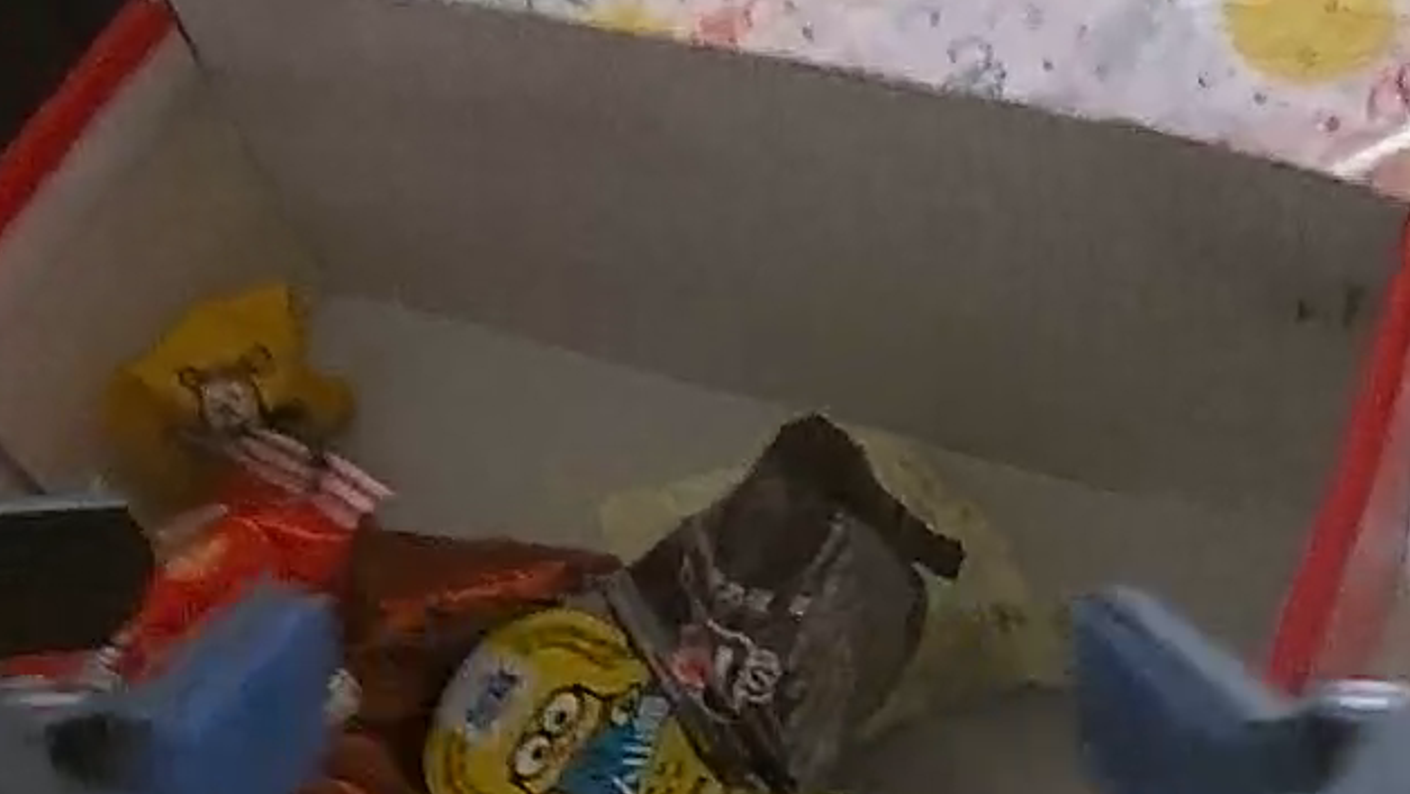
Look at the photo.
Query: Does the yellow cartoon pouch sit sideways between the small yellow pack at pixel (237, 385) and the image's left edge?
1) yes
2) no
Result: 2
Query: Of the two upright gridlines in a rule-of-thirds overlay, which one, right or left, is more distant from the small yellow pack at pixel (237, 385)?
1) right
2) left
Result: 1
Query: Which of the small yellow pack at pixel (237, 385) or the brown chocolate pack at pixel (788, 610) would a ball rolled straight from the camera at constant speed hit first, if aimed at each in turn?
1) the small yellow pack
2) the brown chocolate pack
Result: 2
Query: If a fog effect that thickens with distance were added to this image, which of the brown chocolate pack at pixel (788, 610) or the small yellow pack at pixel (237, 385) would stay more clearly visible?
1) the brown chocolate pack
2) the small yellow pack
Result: 1
